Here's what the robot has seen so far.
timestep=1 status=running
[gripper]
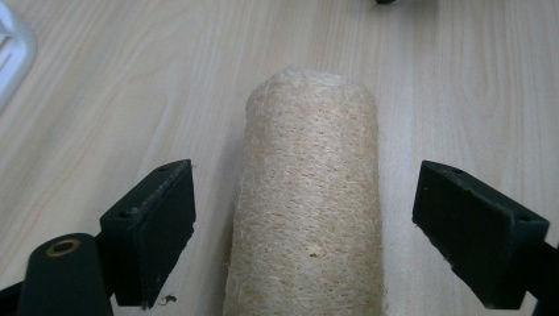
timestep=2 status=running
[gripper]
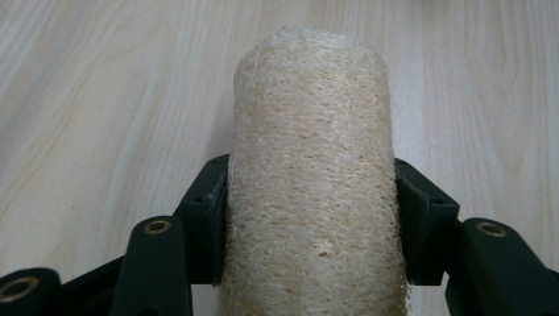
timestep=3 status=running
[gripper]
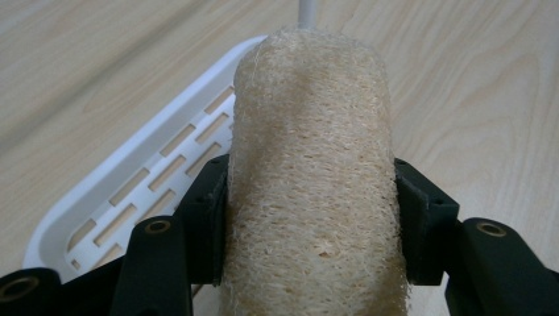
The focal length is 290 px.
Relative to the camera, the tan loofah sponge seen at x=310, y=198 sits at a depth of 57mm.
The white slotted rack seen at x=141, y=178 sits 138mm from the camera.
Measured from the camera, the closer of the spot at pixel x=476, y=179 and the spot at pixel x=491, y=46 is the spot at pixel x=476, y=179.
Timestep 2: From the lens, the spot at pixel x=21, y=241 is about 105mm away.
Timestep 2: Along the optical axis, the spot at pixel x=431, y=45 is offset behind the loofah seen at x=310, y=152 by 78mm.
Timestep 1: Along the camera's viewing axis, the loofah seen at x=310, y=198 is 79mm out.
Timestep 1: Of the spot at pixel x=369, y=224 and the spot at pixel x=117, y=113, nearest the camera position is the spot at pixel x=369, y=224.
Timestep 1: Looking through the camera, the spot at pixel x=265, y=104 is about 93mm away.
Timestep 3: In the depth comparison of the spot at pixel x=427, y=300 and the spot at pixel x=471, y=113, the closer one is the spot at pixel x=427, y=300.
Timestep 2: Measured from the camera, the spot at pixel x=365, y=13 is 144mm away.
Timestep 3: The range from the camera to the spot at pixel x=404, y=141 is 148mm.
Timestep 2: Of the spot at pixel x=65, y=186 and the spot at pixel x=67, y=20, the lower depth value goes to the spot at pixel x=65, y=186.
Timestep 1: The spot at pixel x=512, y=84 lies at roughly 151mm from the camera.
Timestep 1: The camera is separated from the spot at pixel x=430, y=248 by 120mm.
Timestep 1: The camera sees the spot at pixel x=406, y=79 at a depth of 153mm.
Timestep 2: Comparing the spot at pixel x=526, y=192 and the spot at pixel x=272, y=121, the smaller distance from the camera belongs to the spot at pixel x=272, y=121.
